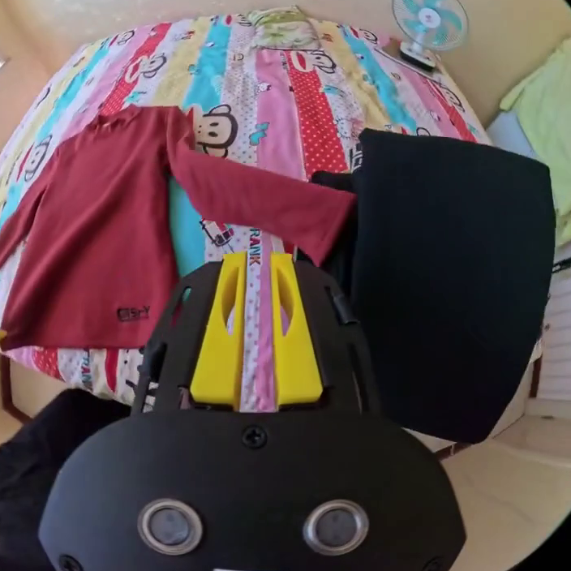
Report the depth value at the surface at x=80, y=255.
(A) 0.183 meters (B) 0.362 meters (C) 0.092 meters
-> B
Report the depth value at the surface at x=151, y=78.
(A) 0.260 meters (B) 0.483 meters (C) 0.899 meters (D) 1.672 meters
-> B
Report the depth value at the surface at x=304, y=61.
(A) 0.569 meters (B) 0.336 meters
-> A
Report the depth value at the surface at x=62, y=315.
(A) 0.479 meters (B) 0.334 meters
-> B
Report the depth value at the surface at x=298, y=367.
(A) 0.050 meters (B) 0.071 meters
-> B
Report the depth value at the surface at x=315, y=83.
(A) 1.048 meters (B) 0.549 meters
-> B
